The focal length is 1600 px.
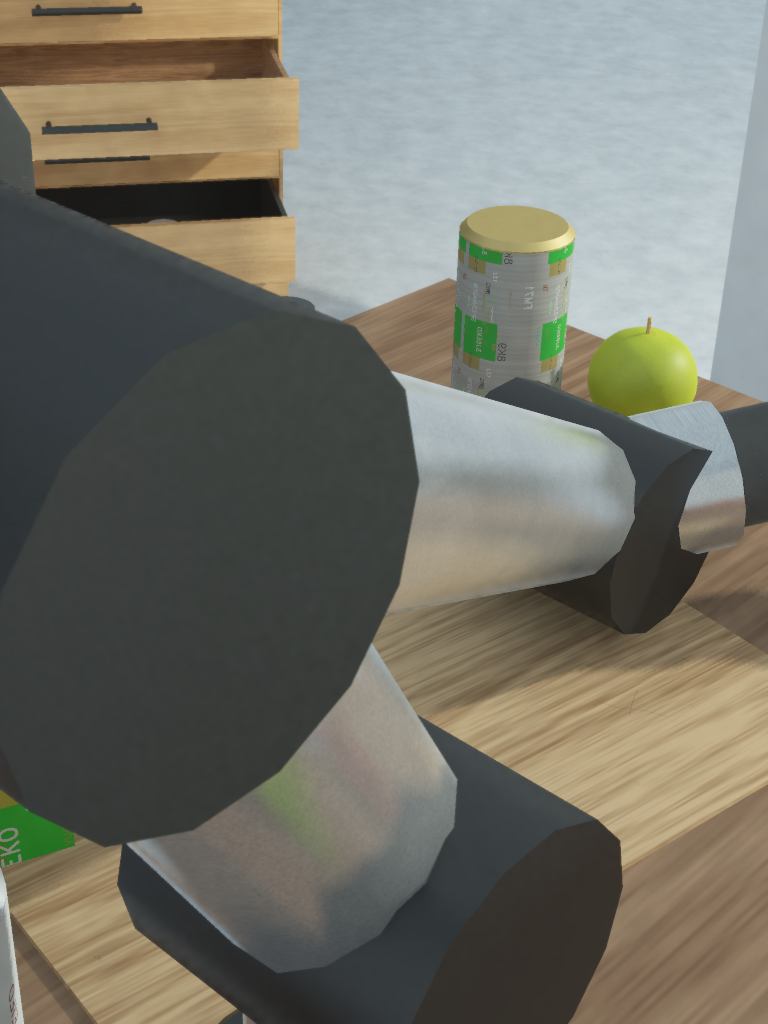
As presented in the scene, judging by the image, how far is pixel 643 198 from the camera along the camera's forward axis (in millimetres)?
3205

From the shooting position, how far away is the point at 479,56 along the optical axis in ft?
13.30

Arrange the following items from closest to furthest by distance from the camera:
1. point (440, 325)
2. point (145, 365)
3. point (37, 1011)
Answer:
point (145, 365) < point (37, 1011) < point (440, 325)

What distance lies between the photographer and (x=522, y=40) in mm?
4196

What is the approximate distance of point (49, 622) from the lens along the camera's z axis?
0.766 feet

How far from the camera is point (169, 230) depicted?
2.42m

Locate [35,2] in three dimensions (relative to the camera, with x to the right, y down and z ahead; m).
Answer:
(-0.516, -0.754, 2.365)

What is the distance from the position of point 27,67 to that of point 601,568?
2049 millimetres

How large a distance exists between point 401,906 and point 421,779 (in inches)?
1.34

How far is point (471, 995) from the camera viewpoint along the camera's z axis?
39.4cm

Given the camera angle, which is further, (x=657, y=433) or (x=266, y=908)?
(x=657, y=433)

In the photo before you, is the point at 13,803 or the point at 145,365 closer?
the point at 145,365

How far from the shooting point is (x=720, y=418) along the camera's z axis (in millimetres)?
754

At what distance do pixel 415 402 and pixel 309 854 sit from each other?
128 mm

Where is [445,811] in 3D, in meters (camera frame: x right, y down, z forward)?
(0.015, 0.073, 0.390)

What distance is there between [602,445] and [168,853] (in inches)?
14.87

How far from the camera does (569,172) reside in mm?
3325
